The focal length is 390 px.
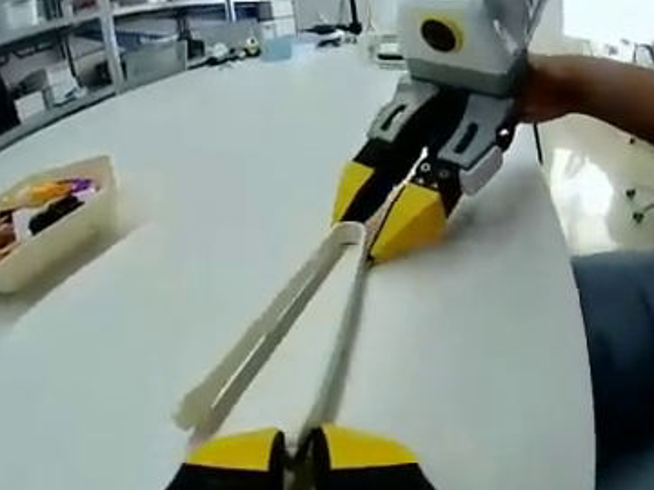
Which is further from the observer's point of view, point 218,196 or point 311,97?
point 311,97

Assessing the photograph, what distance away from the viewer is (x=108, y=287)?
0.679 ft

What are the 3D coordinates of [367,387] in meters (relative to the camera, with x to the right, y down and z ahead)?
(0.017, 0.055, 0.143)

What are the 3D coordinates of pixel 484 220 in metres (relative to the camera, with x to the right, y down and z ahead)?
(0.106, -0.017, 0.242)

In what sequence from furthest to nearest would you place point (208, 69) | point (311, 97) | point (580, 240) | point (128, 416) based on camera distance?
point (580, 240) → point (208, 69) → point (311, 97) → point (128, 416)

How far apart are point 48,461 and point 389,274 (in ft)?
0.619

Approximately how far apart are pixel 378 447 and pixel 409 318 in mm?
87

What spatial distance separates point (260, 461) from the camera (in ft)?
0.270

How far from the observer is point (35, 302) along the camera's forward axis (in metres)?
0.197

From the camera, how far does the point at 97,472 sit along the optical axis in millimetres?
107

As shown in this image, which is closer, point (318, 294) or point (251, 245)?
point (318, 294)

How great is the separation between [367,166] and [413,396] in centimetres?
14.3

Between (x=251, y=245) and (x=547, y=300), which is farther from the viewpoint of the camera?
(x=251, y=245)

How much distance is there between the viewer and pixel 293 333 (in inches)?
6.71

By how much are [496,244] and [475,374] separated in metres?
0.102

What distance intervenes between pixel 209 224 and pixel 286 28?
482.4 centimetres

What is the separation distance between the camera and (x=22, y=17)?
1.348 m

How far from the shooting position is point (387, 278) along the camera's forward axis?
0.198 m

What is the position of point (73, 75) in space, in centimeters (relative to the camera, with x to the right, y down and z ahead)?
(-179.1, -125.8, 212.5)

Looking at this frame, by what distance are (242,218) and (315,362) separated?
14.1cm

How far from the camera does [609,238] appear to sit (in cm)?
150.0

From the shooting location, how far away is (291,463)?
10.9cm

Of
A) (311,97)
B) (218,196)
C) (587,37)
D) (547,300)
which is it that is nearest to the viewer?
(547,300)
